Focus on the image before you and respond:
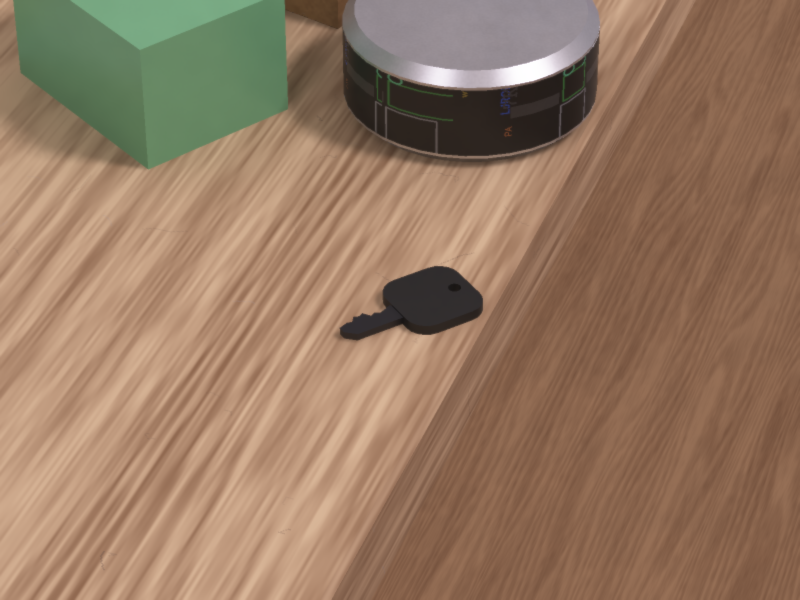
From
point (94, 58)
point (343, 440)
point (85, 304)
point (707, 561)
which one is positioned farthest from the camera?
point (707, 561)

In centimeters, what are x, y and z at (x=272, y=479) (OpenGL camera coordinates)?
(-3.6, -5.0, -75.1)

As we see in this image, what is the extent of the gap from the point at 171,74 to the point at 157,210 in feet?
0.145

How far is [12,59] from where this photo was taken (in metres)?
0.928

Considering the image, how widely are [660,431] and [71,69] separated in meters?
1.327

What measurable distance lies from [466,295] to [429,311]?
1.4 centimetres

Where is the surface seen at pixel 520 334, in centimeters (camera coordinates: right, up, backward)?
(10.1, -2.9, -226.7)

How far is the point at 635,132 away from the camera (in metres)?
2.514

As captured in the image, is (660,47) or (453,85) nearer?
(453,85)

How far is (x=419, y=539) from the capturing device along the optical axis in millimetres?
2062

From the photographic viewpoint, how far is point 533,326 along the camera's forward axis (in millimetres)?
2276

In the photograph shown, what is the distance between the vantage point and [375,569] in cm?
75.0

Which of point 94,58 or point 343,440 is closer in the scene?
point 343,440

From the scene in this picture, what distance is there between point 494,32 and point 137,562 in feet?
0.789

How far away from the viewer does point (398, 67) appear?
0.862 meters

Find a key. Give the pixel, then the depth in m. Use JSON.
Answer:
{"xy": [421, 304], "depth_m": 0.810}

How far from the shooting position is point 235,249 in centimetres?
83.8

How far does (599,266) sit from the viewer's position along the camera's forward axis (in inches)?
92.31
